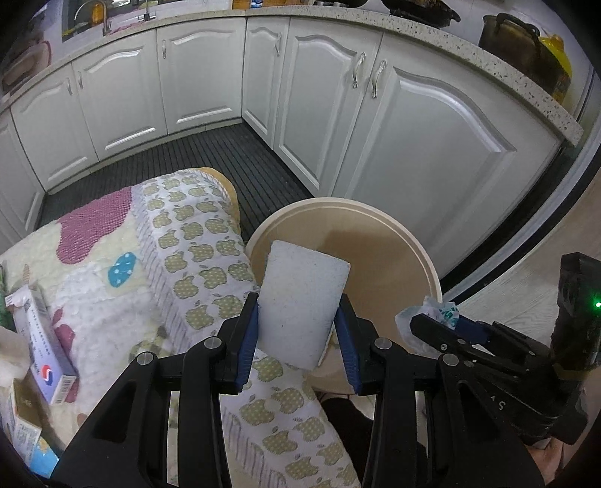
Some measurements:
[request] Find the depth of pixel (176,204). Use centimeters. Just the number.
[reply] 20.4
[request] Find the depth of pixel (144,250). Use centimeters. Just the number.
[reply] 17.4
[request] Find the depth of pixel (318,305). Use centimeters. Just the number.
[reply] 10.2
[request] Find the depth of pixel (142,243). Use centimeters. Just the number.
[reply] 17.7
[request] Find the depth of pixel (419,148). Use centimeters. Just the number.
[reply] 43.3
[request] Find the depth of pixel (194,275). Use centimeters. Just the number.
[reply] 16.8
